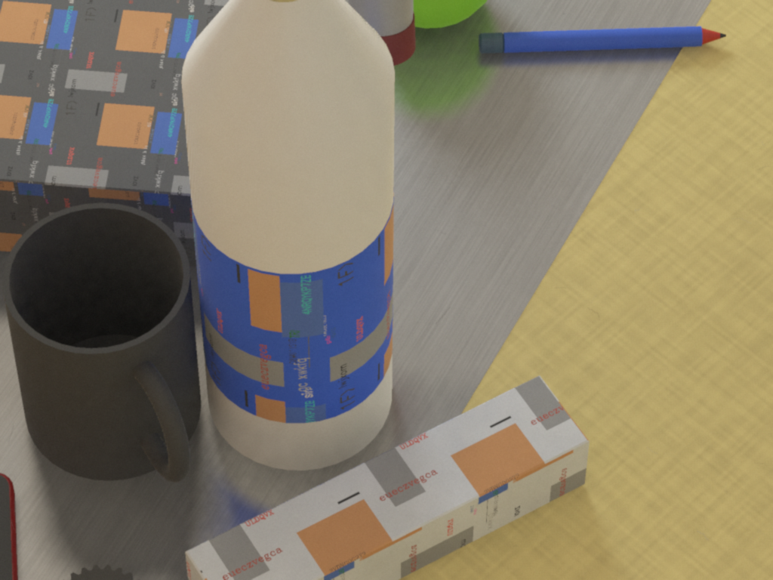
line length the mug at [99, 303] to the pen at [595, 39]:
0.31 m
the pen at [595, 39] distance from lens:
1.51 m
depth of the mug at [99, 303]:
1.38 m
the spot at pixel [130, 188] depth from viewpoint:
1.39 m
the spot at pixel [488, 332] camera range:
1.41 m
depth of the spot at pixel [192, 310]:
1.32 m
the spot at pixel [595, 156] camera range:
1.48 m
